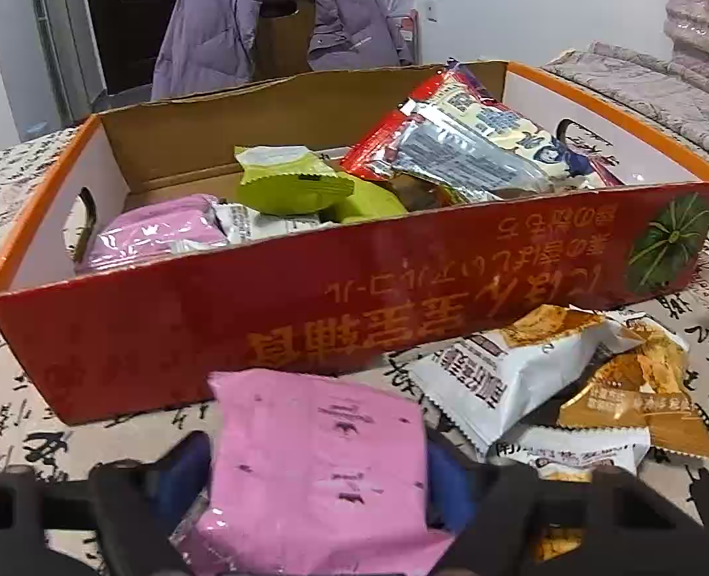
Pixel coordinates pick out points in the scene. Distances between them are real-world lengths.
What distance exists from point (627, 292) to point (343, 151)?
0.771 feet

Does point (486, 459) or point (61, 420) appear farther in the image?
point (61, 420)

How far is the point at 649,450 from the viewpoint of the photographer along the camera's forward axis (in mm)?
157

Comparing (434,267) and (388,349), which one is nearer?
(434,267)

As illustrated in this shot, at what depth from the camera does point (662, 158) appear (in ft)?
0.764

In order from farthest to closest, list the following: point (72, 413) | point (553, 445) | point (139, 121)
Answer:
point (139, 121) → point (72, 413) → point (553, 445)

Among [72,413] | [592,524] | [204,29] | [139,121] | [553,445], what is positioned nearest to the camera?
[592,524]

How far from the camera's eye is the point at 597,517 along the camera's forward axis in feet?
0.233

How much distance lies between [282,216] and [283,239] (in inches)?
3.87

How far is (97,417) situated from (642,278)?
256 millimetres

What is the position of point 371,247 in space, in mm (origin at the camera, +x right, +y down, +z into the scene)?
(6, -13, 158)

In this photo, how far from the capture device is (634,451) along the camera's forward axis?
0.134m

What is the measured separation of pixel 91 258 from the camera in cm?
21.9

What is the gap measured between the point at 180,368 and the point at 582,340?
0.462 feet

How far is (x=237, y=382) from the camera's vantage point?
14.5 centimetres

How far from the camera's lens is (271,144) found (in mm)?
356

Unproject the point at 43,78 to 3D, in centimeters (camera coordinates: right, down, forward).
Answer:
(-197.2, -140.6, 251.7)

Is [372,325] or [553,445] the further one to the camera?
[372,325]

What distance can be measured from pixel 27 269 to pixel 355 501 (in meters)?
0.150

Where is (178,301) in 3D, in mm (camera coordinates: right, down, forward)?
(-56, 4, 151)

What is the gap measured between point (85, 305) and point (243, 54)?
3.401 feet

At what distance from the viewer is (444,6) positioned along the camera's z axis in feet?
5.247

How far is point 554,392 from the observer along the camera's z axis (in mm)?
148
